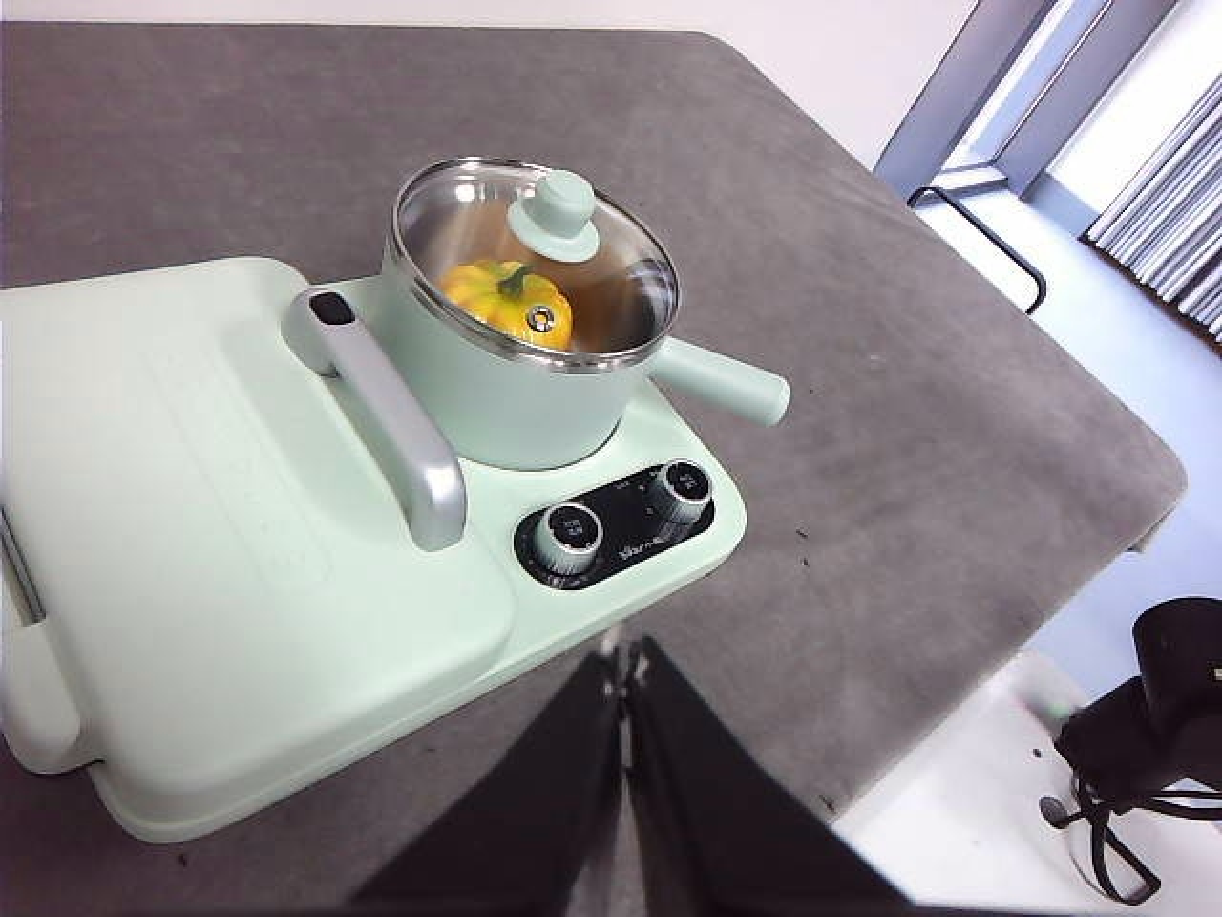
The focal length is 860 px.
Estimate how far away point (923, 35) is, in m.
1.511
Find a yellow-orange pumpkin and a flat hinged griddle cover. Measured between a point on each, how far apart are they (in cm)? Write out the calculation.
Yellow-orange pumpkin: at (510, 304), depth ≈ 42.4 cm
Flat hinged griddle cover: at (193, 497), depth ≈ 35.9 cm
Difference in the image plane ≈ 15.2 cm
Depth difference = 42.4 − 35.9 = 6.5 cm
Straight-line distance = √(difference in the image plane² + depth difference²) = √(15.2² + 6.5²) = 16.5 cm
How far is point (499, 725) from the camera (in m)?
0.439
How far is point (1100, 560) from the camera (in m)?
0.713
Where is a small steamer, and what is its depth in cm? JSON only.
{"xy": [518, 392], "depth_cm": 42.5}
